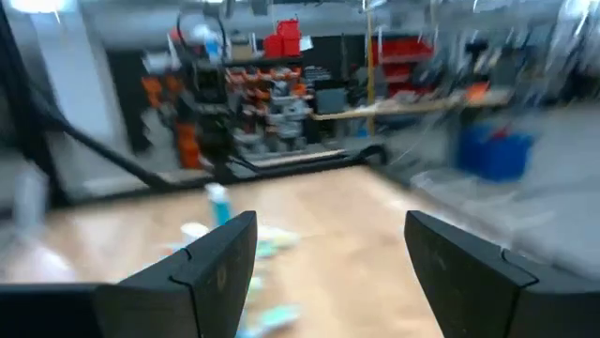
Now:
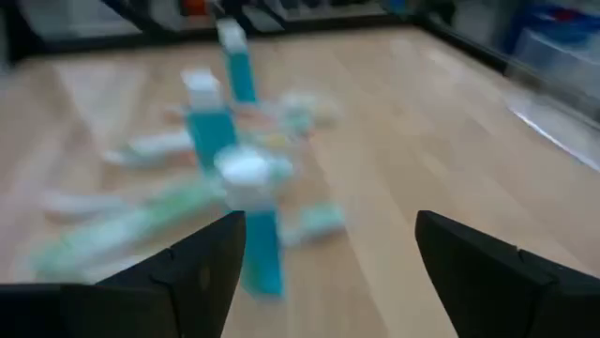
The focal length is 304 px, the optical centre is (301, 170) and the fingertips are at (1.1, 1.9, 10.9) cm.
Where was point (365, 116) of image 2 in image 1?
[315, 241]
